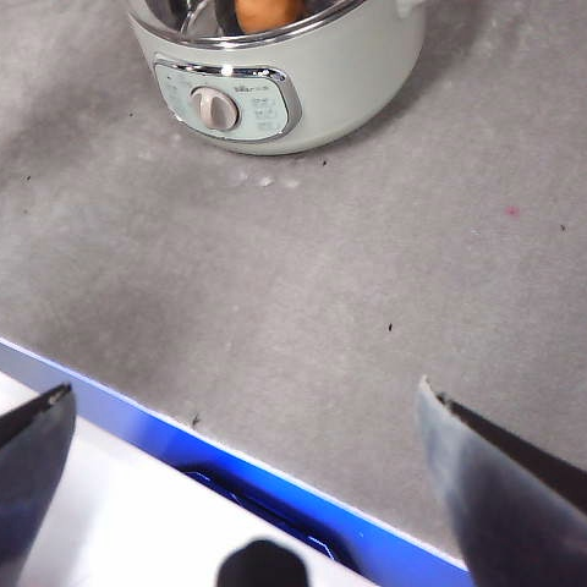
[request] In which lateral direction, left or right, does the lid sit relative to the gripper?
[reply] left
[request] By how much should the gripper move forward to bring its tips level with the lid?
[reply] 43.0 centimeters
